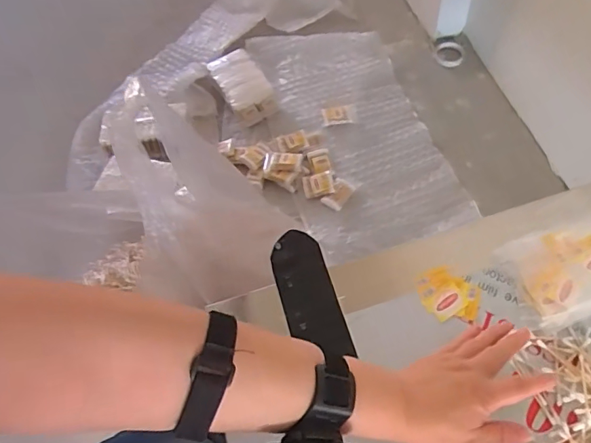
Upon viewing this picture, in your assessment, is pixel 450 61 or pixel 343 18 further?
pixel 343 18

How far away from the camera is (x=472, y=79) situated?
47.80 inches

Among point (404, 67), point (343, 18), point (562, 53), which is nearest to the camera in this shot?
point (562, 53)

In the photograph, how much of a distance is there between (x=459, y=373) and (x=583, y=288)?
17.9 centimetres

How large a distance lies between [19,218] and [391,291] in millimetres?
503

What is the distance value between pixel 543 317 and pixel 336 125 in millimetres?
806

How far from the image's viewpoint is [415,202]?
1.053 metres

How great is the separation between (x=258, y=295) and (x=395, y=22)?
3.724 ft

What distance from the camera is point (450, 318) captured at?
0.486 meters

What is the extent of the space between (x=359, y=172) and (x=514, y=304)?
2.166ft

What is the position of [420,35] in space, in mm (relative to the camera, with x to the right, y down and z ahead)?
(378, -565, 1336)

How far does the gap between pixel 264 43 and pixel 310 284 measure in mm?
958

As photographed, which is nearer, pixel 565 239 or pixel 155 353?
pixel 155 353

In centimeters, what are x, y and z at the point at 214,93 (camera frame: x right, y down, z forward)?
(-22.0, -35.3, 127.3)

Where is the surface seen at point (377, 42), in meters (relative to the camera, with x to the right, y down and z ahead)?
(0.240, -0.525, 1.300)

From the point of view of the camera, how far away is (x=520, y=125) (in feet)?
3.716

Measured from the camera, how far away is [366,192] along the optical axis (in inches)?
42.52

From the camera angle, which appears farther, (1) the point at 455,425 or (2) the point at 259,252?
(2) the point at 259,252

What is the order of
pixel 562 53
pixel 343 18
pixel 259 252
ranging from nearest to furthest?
pixel 259 252 < pixel 562 53 < pixel 343 18

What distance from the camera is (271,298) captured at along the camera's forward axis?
526 mm

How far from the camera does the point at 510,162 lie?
1.070 metres

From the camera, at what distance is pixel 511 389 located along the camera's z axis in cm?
39.8

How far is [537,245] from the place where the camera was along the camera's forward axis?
0.499 m
